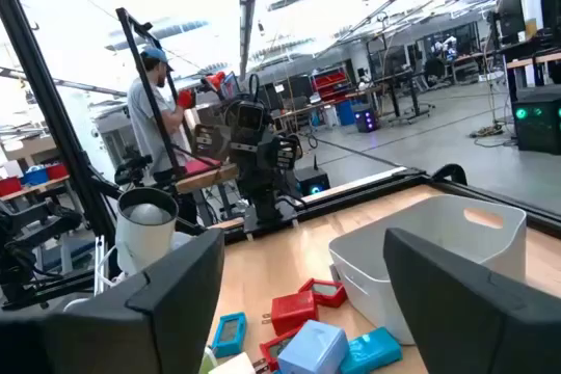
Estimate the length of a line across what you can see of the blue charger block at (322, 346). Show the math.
True span ≈ 5.9 cm
Edge pixels: (286, 346), (347, 346)
Span in the image = 347 - 286 = 61 px
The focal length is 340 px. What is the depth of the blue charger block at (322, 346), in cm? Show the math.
Depth = focal length × true span / span in the image = 340 × 5.9 / 61 = 32.9 cm
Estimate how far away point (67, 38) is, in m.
4.311
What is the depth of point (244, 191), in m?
0.759
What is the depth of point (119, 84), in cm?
498.1
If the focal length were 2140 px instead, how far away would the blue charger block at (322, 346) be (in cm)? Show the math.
Depth = focal length × true span / span in the image = 2140 × 5.9 / 61 = 207.0 cm
